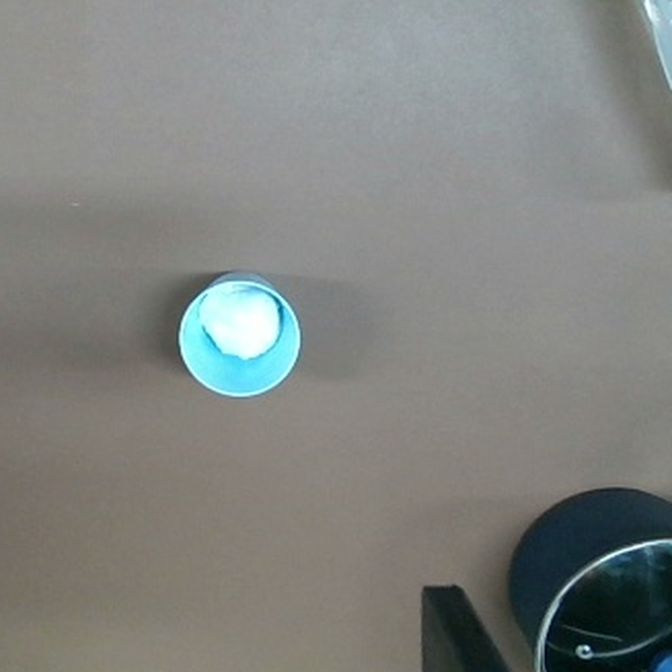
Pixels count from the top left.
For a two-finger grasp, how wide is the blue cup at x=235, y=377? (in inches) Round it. Something like 3 in.
